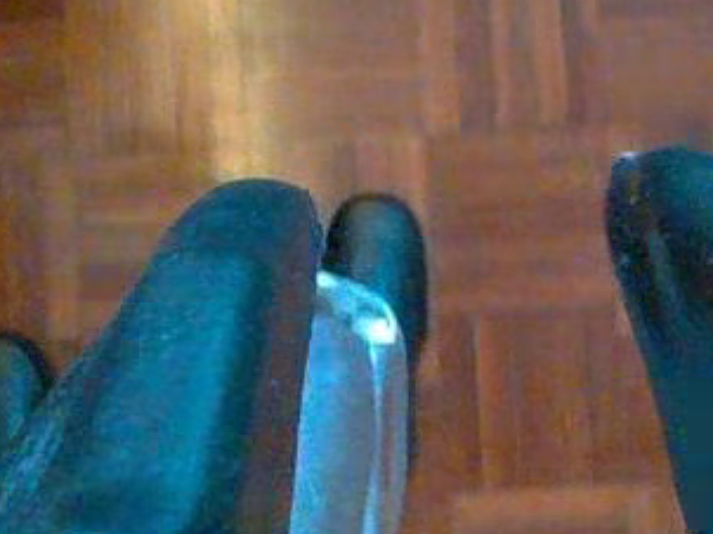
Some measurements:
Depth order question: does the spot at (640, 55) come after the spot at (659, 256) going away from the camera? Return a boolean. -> True
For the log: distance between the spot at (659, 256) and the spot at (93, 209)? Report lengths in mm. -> Approx. 668 mm.
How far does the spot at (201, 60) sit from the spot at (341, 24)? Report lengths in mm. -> Approx. 104 mm.
